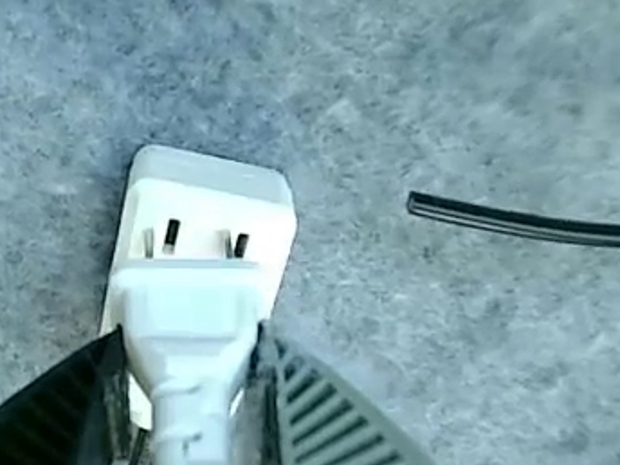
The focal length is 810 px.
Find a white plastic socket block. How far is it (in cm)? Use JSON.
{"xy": [195, 206], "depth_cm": 14.3}
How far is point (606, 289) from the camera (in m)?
0.16
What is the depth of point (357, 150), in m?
0.15
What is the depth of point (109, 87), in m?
0.14
